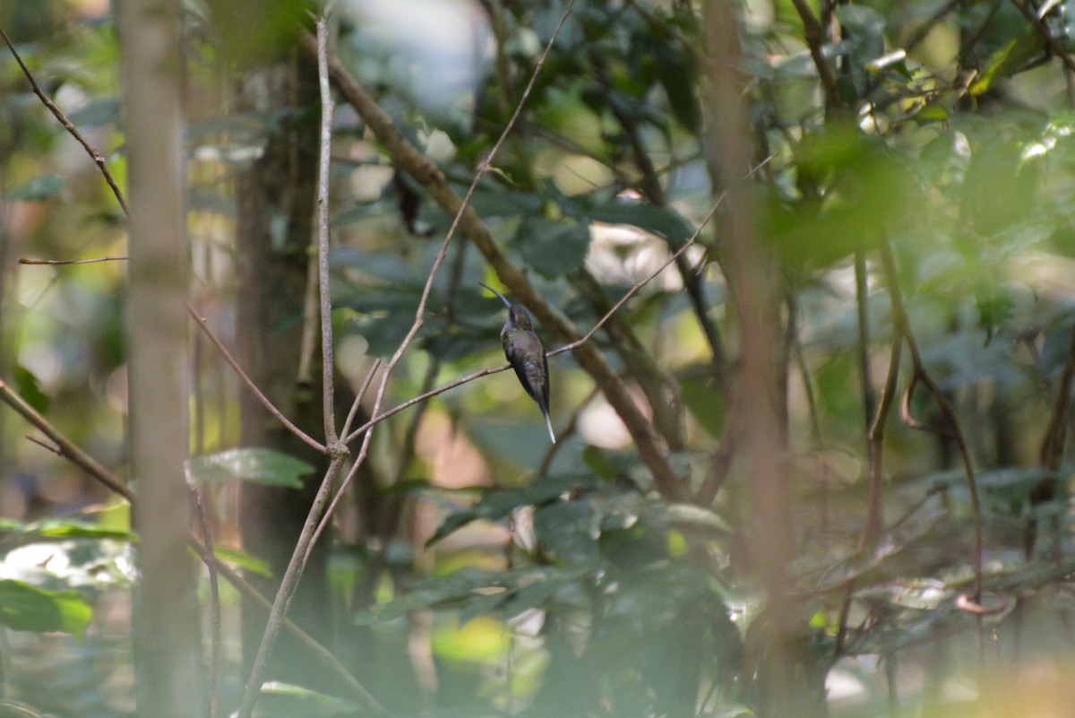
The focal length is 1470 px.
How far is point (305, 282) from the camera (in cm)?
171.7
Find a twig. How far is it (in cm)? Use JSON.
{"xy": [383, 382], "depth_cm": 106.7}
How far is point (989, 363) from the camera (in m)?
1.74
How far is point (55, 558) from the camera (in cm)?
135.7
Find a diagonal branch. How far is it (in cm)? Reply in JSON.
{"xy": [506, 271], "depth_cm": 139.2}
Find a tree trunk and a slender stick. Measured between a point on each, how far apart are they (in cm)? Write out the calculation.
Tree trunk: at (279, 347), depth ≈ 168.6 cm
Slender stick: at (324, 235), depth ≈ 105.5 cm
Difference across the image ≈ 16.3 cm
Depth difference = 168.6 − 105.5 = 63.1 cm
Straight-line distance = √(difference across the image² + depth difference²) = √(16.3² + 63.1²) = 65.2 cm
